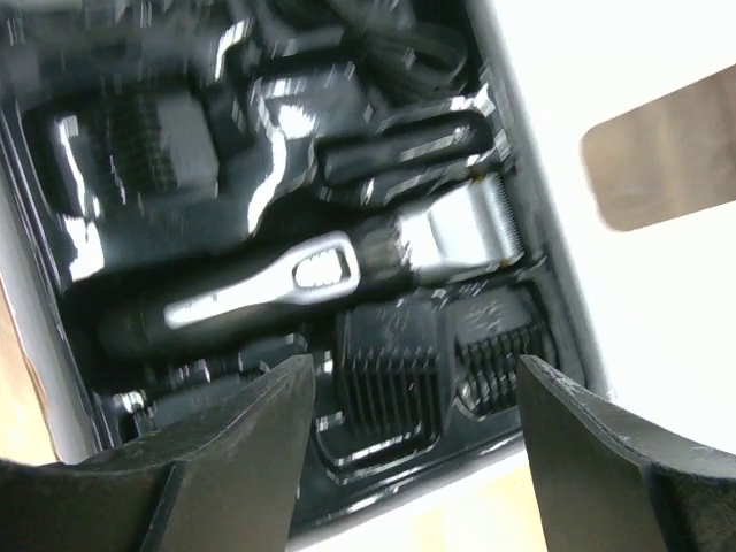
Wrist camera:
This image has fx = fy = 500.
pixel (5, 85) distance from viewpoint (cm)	18.7
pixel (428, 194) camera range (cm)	21.8
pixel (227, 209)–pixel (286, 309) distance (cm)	4.4
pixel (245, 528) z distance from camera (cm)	8.8
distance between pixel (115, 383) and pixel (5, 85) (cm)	11.1
